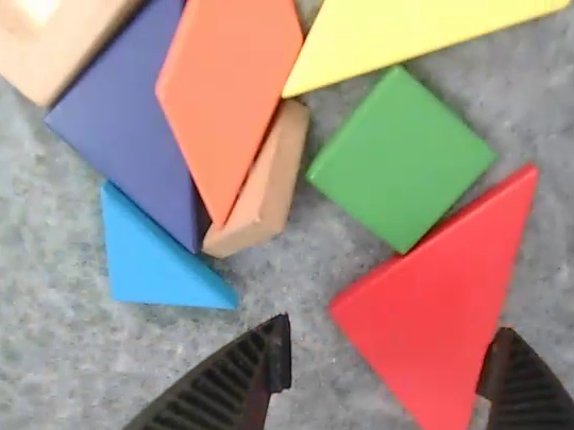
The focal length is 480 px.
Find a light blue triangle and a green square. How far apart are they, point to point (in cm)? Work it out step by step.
Light blue triangle: pixel (148, 264), depth ~ 13.2 cm
Green square: pixel (401, 156), depth ~ 12.4 cm
Gap across the image ~ 7.3 cm
Depth gap = 13.2 - 12.4 = 0.8 cm
Distance = sqrt(gap across the image**2 + depth gap**2) = sqrt(7.3**2 + 0.8**2) = 7.3 cm
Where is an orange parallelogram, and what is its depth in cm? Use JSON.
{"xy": [226, 91], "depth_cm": 11.5}
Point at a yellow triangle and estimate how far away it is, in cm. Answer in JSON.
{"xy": [403, 32], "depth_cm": 11.1}
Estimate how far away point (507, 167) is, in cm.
13.3
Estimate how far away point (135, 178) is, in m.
0.125
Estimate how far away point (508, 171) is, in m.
0.134
